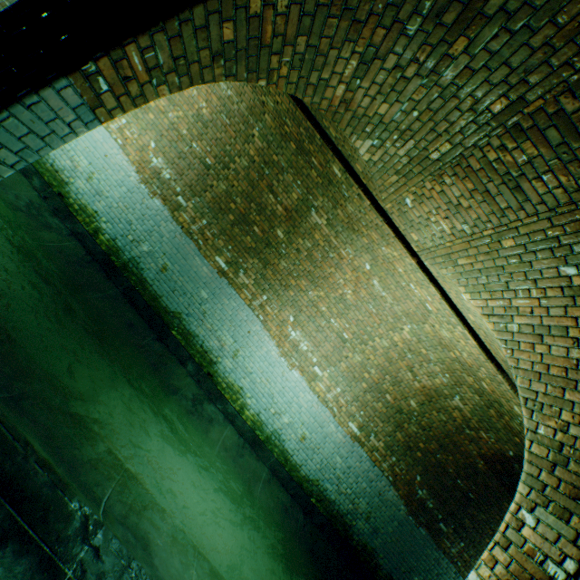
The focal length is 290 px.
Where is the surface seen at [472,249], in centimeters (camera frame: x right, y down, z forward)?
(221, -49, 351)

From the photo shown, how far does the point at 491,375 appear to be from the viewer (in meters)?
4.85

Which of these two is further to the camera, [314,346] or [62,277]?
[314,346]

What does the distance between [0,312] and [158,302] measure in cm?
300

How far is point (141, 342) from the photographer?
5777mm

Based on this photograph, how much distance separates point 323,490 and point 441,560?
11.6 feet

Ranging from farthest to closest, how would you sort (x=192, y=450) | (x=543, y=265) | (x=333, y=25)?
(x=192, y=450)
(x=543, y=265)
(x=333, y=25)

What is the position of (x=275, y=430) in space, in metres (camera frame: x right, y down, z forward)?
(-0.34, 3.23, 6.66)

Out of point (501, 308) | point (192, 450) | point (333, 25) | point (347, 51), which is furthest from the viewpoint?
point (192, 450)

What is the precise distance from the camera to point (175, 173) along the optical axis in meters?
6.54

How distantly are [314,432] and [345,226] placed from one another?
4760 millimetres

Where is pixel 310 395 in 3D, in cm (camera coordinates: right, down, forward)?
(48, 248, 682)

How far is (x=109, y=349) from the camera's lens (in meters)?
4.85

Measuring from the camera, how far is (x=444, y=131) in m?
2.79

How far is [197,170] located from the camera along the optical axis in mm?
6531

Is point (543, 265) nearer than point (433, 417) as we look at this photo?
Yes

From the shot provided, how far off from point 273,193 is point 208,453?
5.24 metres

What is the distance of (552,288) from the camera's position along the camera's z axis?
9.05 ft

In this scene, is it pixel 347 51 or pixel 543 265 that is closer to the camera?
pixel 347 51

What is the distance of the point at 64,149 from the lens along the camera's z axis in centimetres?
626

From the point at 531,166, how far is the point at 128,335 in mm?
6347

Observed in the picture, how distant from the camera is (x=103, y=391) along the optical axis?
13.5ft

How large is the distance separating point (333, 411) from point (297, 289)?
303 cm
